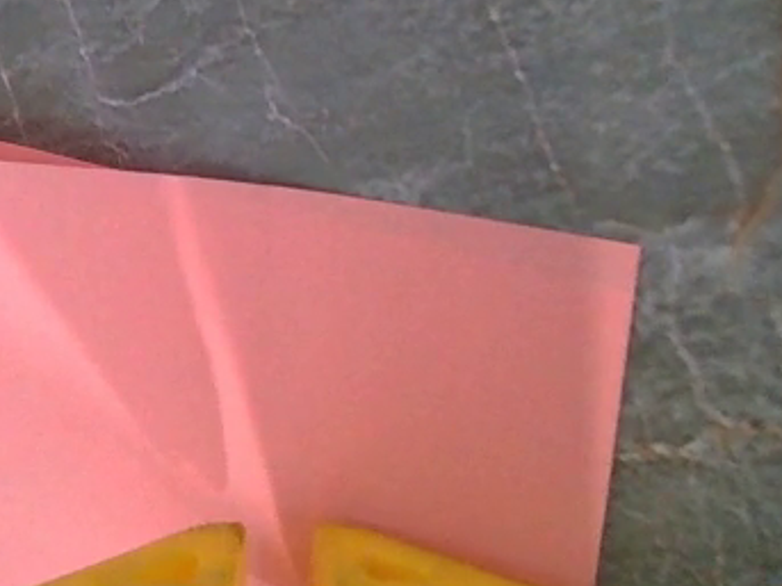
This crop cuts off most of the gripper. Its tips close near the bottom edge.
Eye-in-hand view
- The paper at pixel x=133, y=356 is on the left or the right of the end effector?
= left
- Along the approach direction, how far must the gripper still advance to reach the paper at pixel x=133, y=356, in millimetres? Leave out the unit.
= 16
